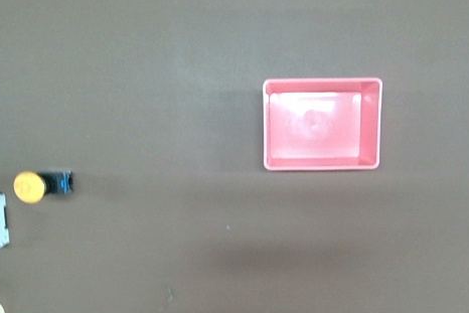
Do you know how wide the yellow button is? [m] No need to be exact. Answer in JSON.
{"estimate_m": 0.04}
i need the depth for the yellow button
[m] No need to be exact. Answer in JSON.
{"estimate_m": 0.49}
